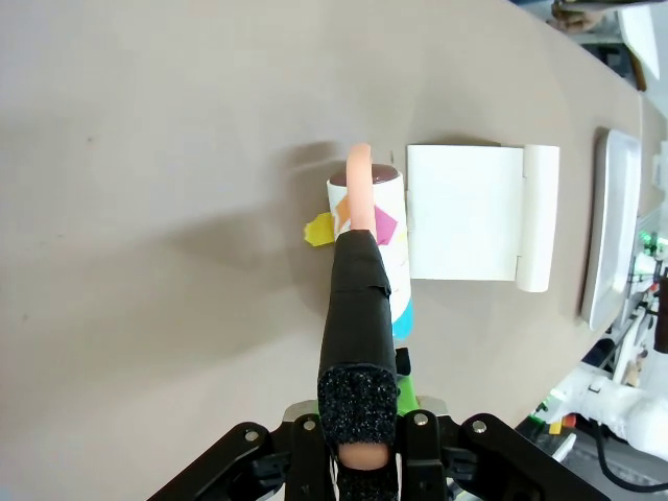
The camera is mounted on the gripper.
So how far is point column 50, row 170 from point column 30, row 436?
[a] 77 mm [b] 109 mm [c] 156 mm [d] 54 mm
c
So how far is point column 454, row 307 from point column 173, row 270?
[a] 2441 mm [b] 249 mm [c] 533 mm [d] 1140 mm
b
So how far is point column 95, row 278 from point column 432, row 352?
[a] 1011 mm [b] 1914 mm [c] 534 mm [d] 282 mm
d
Find the depth of point column 30, row 436.
[a] 155 mm [b] 73 mm
a
Which is the more faraway one, point column 50, row 170 or point column 310, row 361?
[a] point column 310, row 361 [b] point column 50, row 170
a
Okay, point column 95, row 278 versus point column 454, row 307: which one's closer to the camera?
[a] point column 95, row 278 [b] point column 454, row 307
a
